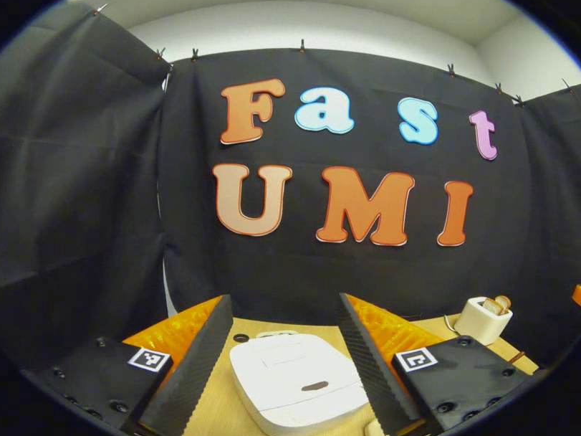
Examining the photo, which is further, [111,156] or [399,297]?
[399,297]

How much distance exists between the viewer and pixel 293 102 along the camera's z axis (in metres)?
0.80

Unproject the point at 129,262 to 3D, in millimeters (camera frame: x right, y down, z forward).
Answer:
(-615, 202, 709)

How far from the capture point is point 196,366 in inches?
3.08

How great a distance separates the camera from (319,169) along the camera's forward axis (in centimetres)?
81.2

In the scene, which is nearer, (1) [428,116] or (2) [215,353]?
(2) [215,353]

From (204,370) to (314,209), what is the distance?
765 millimetres

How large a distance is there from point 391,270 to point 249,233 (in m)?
0.59

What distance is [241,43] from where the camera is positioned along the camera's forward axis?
78.9cm

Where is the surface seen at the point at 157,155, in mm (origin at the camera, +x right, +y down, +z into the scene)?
(-588, -304, 854)

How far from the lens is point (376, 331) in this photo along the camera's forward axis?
100mm

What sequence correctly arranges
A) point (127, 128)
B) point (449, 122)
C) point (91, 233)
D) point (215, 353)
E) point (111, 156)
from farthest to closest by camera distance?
point (449, 122), point (127, 128), point (111, 156), point (91, 233), point (215, 353)

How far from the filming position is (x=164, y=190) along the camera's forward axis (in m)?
0.89

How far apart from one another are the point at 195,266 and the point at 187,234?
17.4 cm

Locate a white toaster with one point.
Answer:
(483, 318)

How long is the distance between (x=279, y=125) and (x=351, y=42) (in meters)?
0.65

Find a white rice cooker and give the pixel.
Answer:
[297,384]

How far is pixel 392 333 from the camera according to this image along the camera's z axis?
0.09 m

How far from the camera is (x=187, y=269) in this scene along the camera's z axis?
3.137ft
